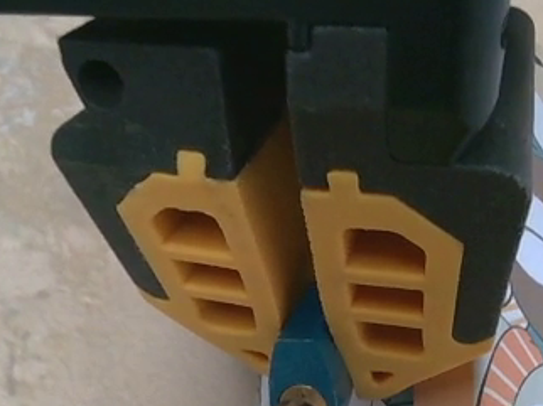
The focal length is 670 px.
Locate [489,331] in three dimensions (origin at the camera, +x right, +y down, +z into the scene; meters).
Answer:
(0.031, 0.018, 0.094)

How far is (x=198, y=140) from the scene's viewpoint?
3.14 inches

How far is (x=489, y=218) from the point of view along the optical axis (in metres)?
0.074

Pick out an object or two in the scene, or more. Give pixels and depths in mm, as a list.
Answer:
- small blue padlock (302, 369): 105 mm

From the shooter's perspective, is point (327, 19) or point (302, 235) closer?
point (327, 19)

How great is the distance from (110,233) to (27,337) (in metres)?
0.101

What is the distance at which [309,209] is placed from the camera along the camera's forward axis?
81 millimetres

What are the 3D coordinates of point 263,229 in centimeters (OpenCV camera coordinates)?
(-0.1, 0.4, 9.2)

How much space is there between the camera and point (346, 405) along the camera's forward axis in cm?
11.3

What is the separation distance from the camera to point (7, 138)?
209mm

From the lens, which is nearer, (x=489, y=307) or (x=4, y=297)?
(x=489, y=307)

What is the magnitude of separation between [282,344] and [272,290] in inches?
0.43

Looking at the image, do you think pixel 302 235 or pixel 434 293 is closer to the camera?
pixel 434 293

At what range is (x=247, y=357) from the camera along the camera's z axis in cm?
12.0

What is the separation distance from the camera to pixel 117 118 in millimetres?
82

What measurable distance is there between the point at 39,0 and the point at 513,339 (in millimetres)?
109

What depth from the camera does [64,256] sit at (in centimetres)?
19.8

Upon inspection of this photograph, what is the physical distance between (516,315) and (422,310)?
0.179 ft
